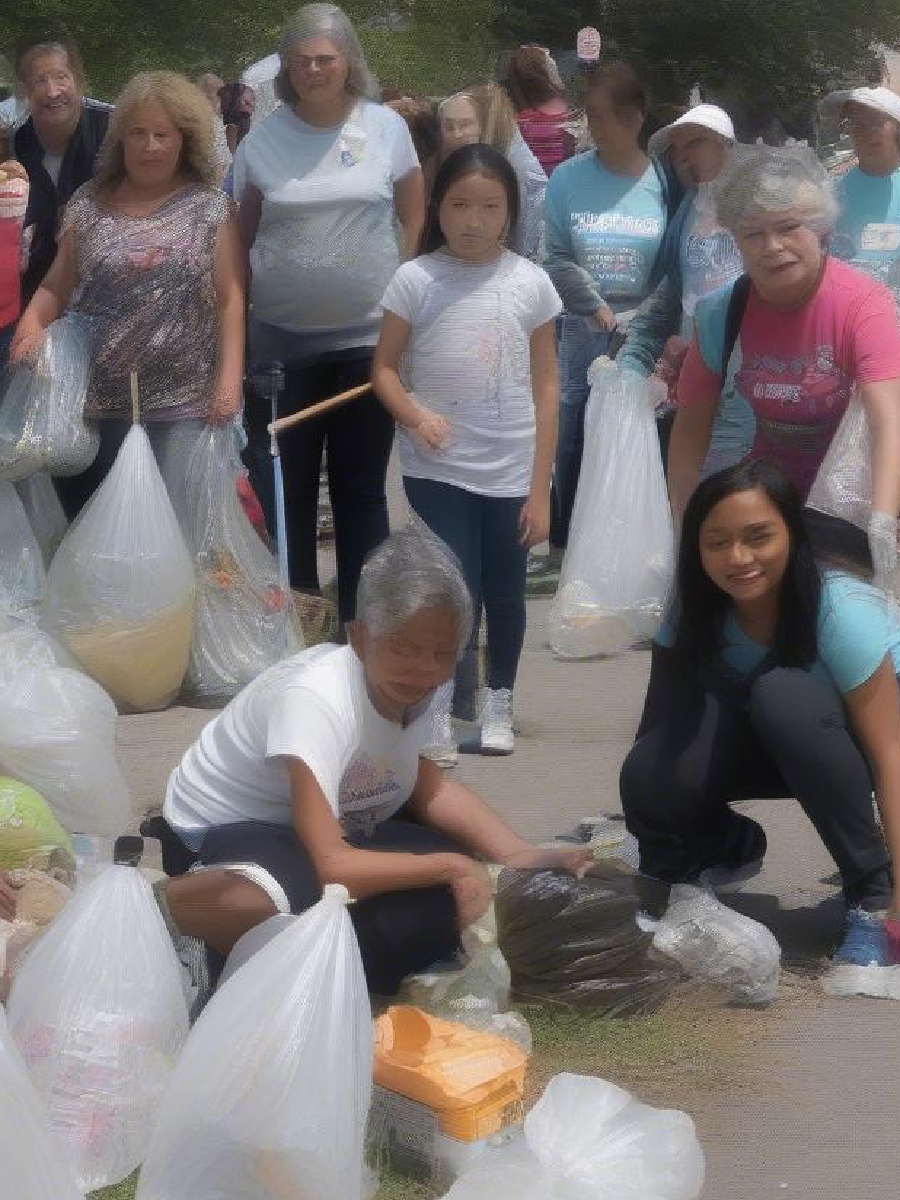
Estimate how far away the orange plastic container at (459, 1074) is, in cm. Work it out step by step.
Edge pixels: (373, 1049), (522, 1099)
Actual size: about 23.1 cm
Apparent size = sqrt((522 - 373)^2 + (1099 - 1049)^2) = 157 px
Focal length: about 2100 px
Distance from the camera = focal length * actual size / apparent size = 2100 * 23.1 / 157 = 309.0 cm
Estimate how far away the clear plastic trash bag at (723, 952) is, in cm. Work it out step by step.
Edge pixels: (661, 916), (779, 990)
Actual size: about 25.4 cm
Apparent size = sqrt((779 - 661)^2 + (990 - 916)^2) = 139 px
Distance from the camera = focal length * actual size / apparent size = 2100 * 25.4 / 139 = 383.7 cm
